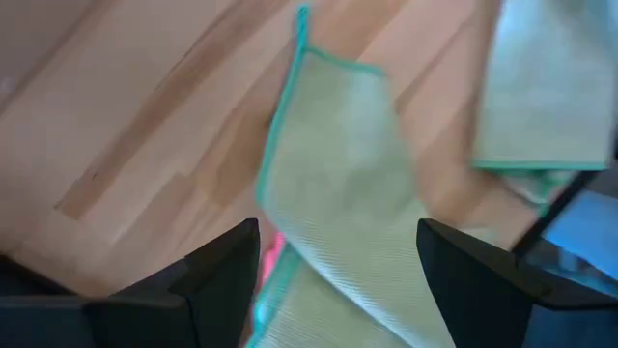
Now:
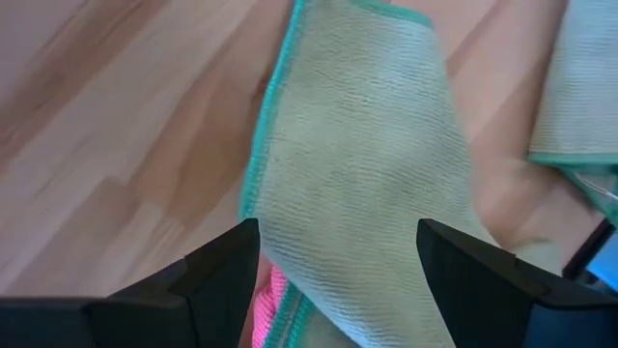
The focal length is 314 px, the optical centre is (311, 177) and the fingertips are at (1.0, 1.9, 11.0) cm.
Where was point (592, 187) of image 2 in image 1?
[521, 186]
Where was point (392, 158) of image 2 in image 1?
[358, 164]
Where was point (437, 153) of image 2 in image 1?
[388, 162]
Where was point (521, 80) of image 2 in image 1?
[458, 110]
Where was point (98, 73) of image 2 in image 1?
[175, 111]
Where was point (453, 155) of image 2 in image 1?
[400, 163]
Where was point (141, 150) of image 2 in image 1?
[197, 155]
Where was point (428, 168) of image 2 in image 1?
[383, 172]
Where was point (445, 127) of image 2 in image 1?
[393, 144]
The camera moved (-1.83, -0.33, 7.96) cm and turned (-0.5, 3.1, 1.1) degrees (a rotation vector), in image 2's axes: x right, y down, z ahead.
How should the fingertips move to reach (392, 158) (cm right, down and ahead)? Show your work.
Match in image 1: (358, 164)
Lens distortion: small
Corrected for the turn = (358, 164) rotated by (0.5, -3.1, -1.1) degrees = (340, 161)
Shift in x = 340 - 392 = -52 px
Pixels from centre = 340 - 311 = 29 px
Depth = (focal length * move right - pixels from centre * move ahead) / shift = (314 * (-1.83) - 29 * 7.96) / (-52) = (-574.62 - 230.84) / (-52) = -805.46 / (-52) = 15.5 cm
Right of the camera = (x - centre x) * depth / focal length = (392 - 311) * 15.5 / 314 = 4.0 cm
Down from the camera = (y - centre y) * depth / focal length = (158 - 177) * 15.5 / 314 = -0.9 cm
From the fingertips = (right, down, depth) - fingertips = (4.0, -0.9, 15.5) - (1.0, 1.9, 11.0) = (3.0, -2.8, 4.5) cm
Between the fingers? no
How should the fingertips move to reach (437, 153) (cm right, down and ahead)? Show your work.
Match in image 1: (388, 162)
Lens distortion: small
Corrected for the turn = (388, 162) rotated by (0.5, -3.1, -1.1) degrees = (370, 158)
Shift in x = 370 - 437 = -67 px
Pixels from centre = 370 - 311 = 59 px
Depth = (focal length * move right - pixels from centre * move ahead) / shift = (314 * (-1.83) - 59 * 7.96) / (-67) = (-574.62 - 469.64) / (-67) = -1044.26 / (-67) = 15.6 cm
Right of the camera = (x - centre x) * depth / focal length = (437 - 311) * 15.6 / 314 = 6.3 cm
Down from the camera = (y - centre y) * depth / focal length = (153 - 177) * 15.6 / 314 = -1.2 cm
From the fingertips = (right, down, depth) - fingertips = (6.3, -1.2, 15.6) - (1.0, 1.9, 11.0) = (5.3, -3.1, 4.6) cm
Between the fingers? no
